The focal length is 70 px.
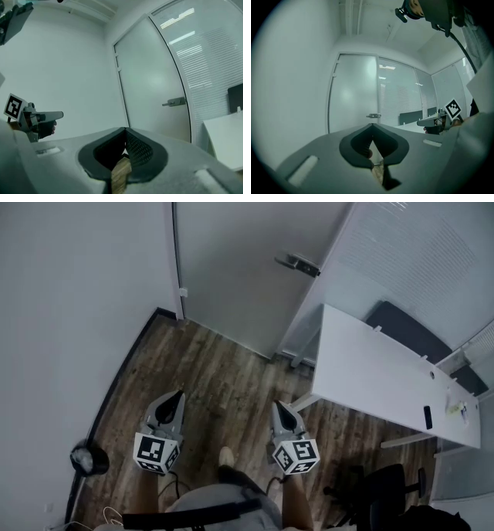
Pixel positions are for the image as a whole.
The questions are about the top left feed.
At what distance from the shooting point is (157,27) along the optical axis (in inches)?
25.35

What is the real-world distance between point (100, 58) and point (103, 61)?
9.6 centimetres

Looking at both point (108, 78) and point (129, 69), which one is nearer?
point (129, 69)

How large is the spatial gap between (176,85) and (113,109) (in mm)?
1002

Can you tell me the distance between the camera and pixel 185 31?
0.434 m

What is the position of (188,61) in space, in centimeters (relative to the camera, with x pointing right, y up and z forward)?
(66.3, 34.4, 50.7)

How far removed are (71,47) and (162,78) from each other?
4.898 feet

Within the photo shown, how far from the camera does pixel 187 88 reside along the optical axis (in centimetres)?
55.1

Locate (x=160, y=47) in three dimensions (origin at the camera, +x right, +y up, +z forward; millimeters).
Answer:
(460, 590, 692)

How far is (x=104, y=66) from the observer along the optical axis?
134.7 centimetres

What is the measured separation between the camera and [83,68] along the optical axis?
1073 millimetres

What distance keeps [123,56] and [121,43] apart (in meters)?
0.290

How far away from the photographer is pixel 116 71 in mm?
1256

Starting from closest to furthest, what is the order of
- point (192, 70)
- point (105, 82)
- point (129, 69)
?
point (192, 70) < point (129, 69) < point (105, 82)

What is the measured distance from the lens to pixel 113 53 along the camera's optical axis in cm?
129.0

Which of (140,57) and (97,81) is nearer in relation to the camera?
(140,57)

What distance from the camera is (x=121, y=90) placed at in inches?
47.79
